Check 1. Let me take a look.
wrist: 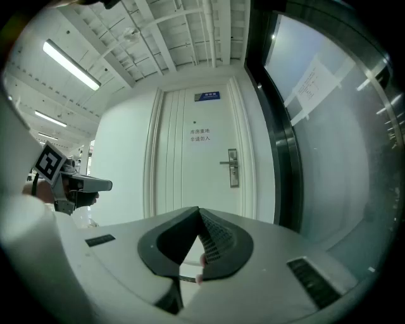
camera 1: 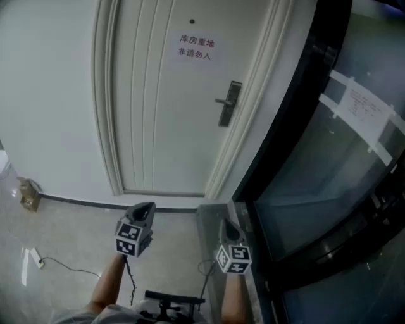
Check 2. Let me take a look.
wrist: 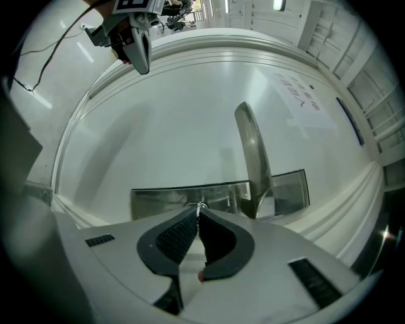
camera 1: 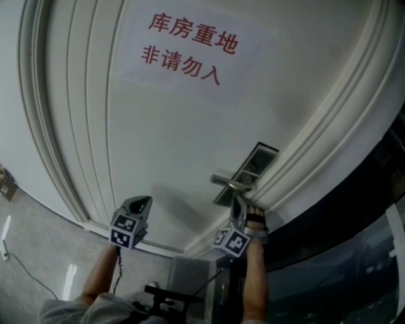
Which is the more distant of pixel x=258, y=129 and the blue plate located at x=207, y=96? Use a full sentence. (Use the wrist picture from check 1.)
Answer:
Between pixel x=258, y=129 and the blue plate located at x=207, y=96, the greater distance from the camera belongs to the blue plate located at x=207, y=96.
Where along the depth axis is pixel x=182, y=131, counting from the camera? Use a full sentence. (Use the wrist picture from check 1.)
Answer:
The range from the camera to pixel x=182, y=131 is 93 centimeters.
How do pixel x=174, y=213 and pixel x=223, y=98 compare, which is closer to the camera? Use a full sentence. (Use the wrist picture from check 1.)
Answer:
In the depth comparison of pixel x=174, y=213 and pixel x=223, y=98, the closer one is pixel x=174, y=213.
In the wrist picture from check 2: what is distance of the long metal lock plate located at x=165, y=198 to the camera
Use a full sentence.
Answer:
The long metal lock plate located at x=165, y=198 lies at roughly 14 centimeters from the camera.
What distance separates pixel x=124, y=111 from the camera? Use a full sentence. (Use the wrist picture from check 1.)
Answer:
The camera is separated from pixel x=124, y=111 by 110 centimeters.
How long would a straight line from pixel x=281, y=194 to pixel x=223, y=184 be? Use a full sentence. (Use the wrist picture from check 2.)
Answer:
From pixel x=281, y=194 to pixel x=223, y=184 it is 10 centimeters.
